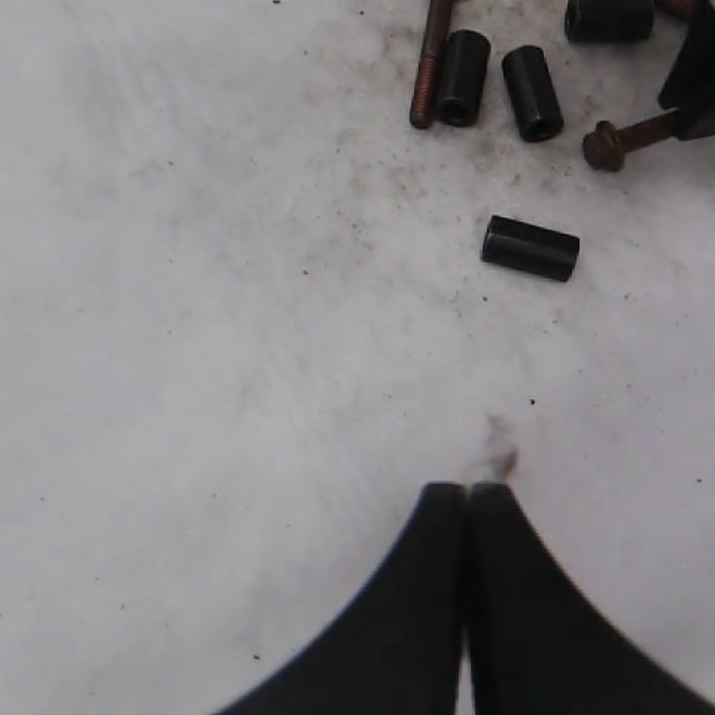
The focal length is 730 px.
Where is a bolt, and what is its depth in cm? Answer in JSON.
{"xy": [608, 145], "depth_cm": 28.5}
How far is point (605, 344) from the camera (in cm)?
27.3
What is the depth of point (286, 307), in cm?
26.2
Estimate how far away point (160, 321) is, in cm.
25.5
